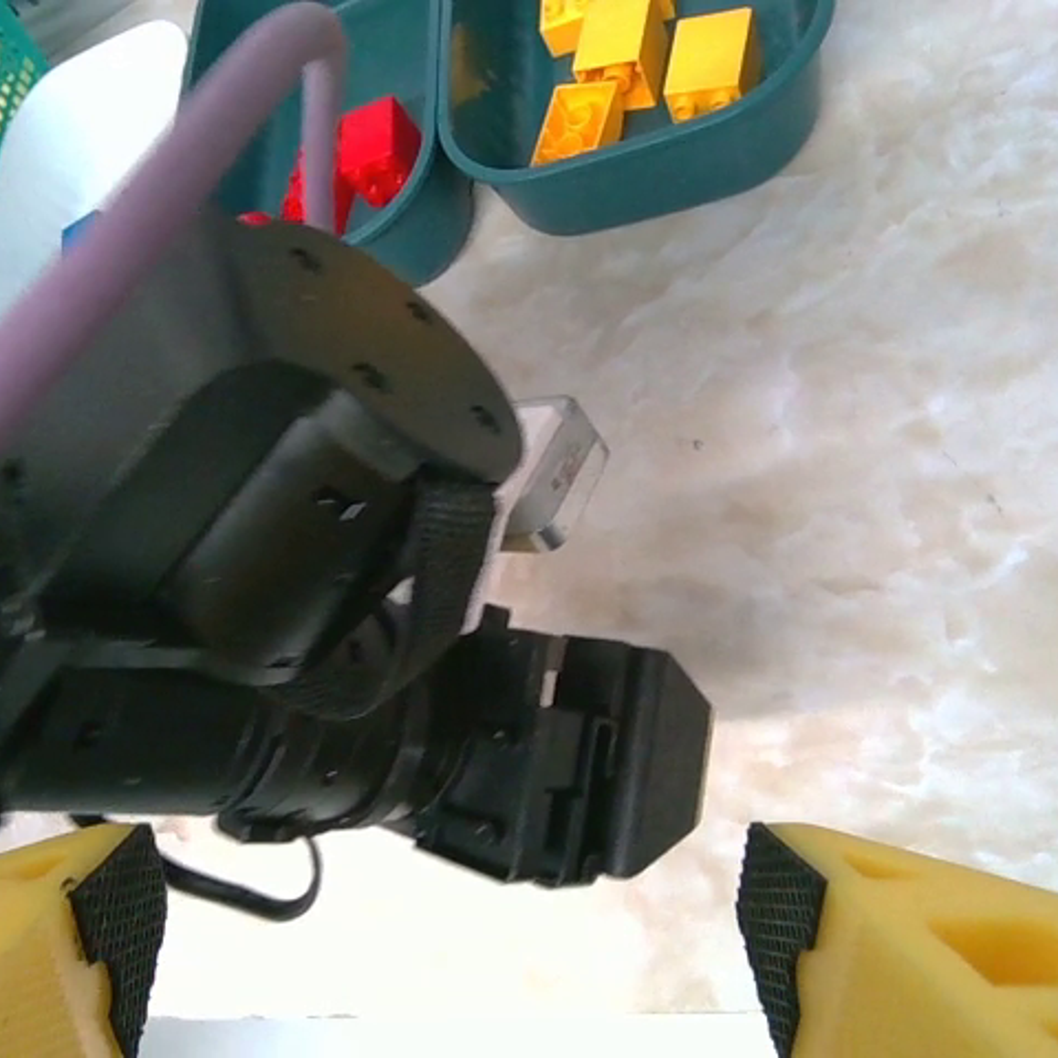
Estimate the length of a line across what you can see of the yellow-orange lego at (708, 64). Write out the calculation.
True span ~ 4.1 cm
Endpoints: (668, 72), (762, 55)
Apparent span = sqrt((762 - 668)**2 + (72 - 55)**2) = 96 px
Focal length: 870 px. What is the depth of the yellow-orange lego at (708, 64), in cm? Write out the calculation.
Distance from the camera = focal length * true span / apparent span = 870 * 4.1 / 96 = 37.2 cm
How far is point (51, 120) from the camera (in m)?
0.575
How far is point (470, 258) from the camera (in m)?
0.439
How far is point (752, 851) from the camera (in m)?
0.091
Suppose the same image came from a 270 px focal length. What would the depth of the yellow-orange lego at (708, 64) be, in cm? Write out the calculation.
Distance from the camera = focal length * true span / apparent span = 270 * 4.1 / 96 = 11.5 cm
